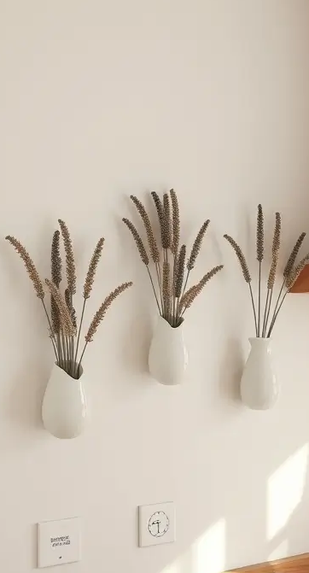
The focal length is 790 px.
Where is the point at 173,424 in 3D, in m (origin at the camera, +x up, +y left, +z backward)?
(-0.29, -0.04, -1.64)

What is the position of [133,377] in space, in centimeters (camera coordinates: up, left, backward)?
(-18, 4, -159)

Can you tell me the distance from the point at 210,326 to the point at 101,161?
0.43m

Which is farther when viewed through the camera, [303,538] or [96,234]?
[303,538]

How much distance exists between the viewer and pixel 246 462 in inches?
69.2

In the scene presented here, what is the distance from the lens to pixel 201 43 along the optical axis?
1.74 meters

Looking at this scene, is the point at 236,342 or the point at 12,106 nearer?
the point at 12,106

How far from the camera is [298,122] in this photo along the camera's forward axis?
6.22ft

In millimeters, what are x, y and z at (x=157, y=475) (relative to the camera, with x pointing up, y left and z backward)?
(-389, -6, -1616)

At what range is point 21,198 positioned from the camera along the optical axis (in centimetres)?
146

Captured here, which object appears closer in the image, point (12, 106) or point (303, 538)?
point (12, 106)

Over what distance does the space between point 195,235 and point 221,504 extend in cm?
59

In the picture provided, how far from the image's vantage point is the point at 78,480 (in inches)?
59.2

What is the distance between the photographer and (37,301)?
1463mm

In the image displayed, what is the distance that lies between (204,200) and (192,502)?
648 mm

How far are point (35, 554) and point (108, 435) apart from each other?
0.26 metres

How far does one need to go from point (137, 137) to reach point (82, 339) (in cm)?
43

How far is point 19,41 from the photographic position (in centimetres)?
147

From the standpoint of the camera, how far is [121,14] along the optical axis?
63.5 inches

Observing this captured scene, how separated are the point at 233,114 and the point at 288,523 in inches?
37.3

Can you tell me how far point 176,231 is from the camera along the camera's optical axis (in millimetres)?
1599
